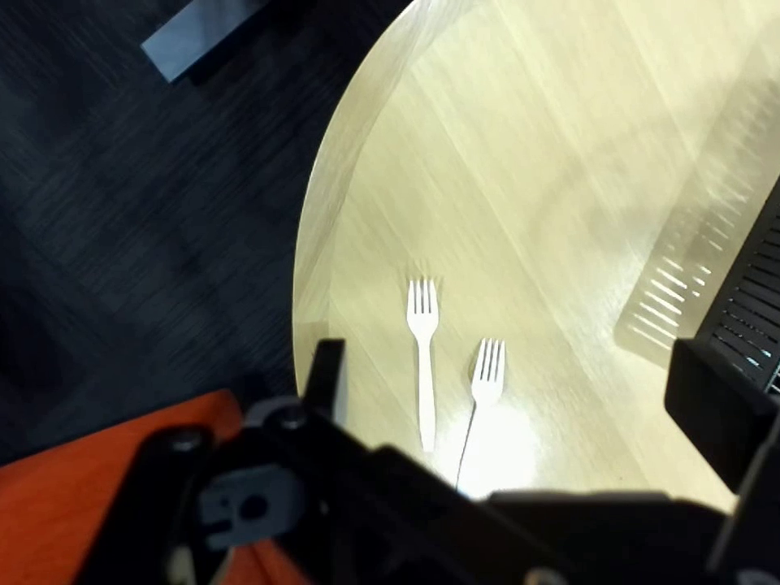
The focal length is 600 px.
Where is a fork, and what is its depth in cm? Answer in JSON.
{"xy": [422, 303], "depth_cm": 49.4}
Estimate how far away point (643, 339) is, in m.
0.506
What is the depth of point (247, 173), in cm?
101.3
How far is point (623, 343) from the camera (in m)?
0.506
